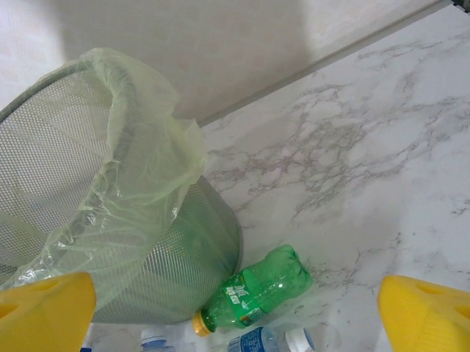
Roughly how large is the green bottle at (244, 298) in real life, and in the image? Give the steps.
True size ≈ 15.8 cm
Edges: (194, 330), (300, 263)
Size in the image = √((300 - 194)² + (330 - 263)²) = 125 px
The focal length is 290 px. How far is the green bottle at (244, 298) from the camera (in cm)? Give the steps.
Depth = focal length × true size / size in the image = 290 × 15.8 / 125 = 36.7 cm
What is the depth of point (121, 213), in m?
0.193
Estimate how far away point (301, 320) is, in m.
0.356
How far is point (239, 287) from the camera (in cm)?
34.7
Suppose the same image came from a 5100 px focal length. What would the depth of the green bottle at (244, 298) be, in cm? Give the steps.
Depth = focal length × true size / size in the image = 5100 × 15.8 / 125 = 644.6 cm
